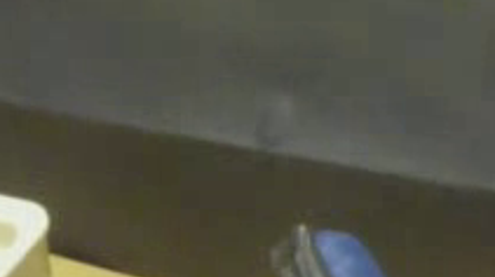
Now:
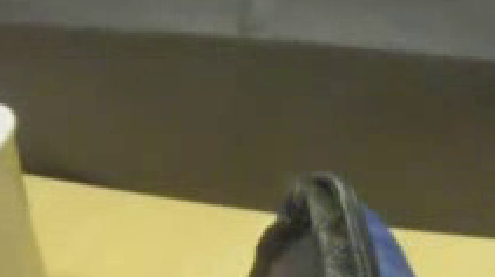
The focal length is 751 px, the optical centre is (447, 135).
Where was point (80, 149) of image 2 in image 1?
[98, 237]
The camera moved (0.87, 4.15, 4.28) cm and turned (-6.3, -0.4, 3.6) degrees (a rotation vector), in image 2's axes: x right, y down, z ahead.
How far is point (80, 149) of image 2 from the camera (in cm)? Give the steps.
Match in image 1: (98, 237)
Lens distortion: too large to triangulate
Estimated depth: about 70.6 cm
